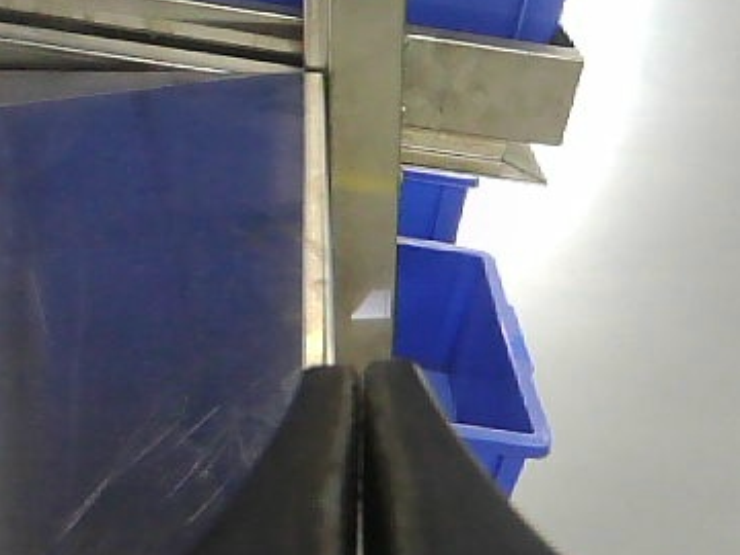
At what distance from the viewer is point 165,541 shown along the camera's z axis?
310 millimetres

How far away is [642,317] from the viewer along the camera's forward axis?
1828mm

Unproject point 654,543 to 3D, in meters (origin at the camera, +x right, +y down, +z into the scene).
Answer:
(0.373, 0.347, 1.390)

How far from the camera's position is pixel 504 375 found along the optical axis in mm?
1130

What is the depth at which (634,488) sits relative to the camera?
147.2 centimetres

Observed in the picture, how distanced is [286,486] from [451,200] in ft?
4.378

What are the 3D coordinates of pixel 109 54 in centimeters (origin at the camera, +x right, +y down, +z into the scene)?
(-17.1, -14.7, 65.7)

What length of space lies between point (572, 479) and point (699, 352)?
406 millimetres

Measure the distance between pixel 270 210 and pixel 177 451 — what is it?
0.171 m

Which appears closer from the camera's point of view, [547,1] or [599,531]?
[547,1]

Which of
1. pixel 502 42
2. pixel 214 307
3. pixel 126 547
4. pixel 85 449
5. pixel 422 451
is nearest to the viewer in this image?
pixel 422 451

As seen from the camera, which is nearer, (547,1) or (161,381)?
(161,381)

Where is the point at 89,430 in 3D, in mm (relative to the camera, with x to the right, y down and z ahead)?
(-94, 51, 349)

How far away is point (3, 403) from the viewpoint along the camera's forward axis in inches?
14.09

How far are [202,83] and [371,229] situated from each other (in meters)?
0.157

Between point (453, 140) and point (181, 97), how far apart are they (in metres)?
0.239

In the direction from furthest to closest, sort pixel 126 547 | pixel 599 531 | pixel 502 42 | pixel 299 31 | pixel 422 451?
pixel 599 531, pixel 502 42, pixel 299 31, pixel 126 547, pixel 422 451

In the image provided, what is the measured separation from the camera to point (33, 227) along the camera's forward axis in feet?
1.523

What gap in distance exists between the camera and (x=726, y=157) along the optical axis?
240.0cm

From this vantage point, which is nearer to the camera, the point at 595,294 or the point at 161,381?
the point at 161,381

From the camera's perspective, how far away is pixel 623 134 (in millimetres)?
2486

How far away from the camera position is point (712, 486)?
1480 mm

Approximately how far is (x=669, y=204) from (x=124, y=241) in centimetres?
188.8
